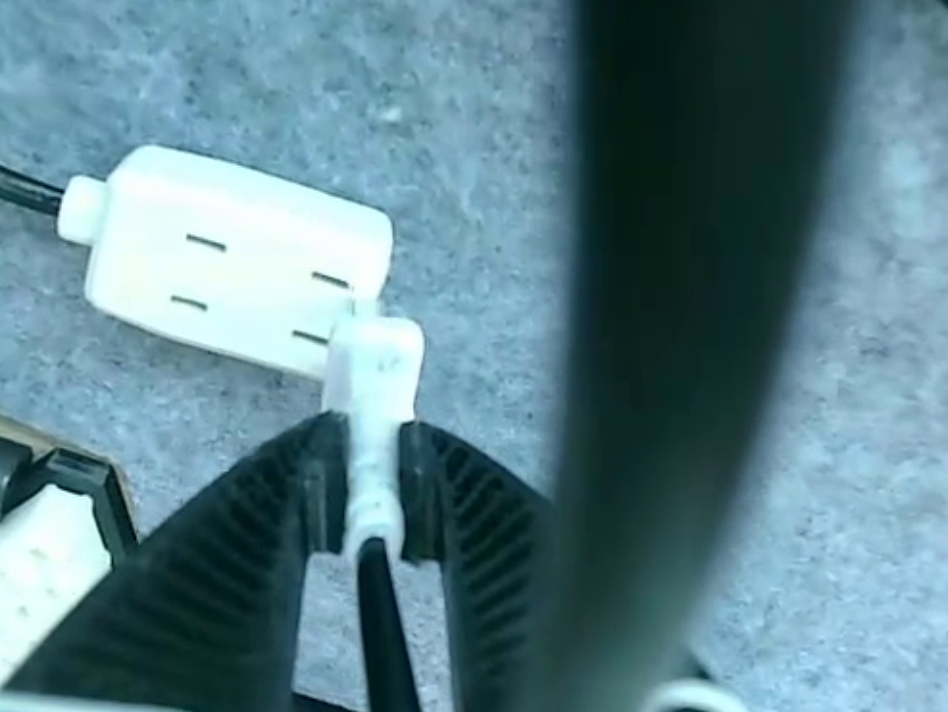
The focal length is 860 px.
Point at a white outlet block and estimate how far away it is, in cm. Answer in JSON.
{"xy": [229, 272], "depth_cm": 14.9}
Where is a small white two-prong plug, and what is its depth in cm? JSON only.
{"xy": [375, 368], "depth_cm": 13.8}
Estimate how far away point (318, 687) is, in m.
0.217
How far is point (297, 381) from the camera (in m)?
0.180
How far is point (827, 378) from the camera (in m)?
0.178
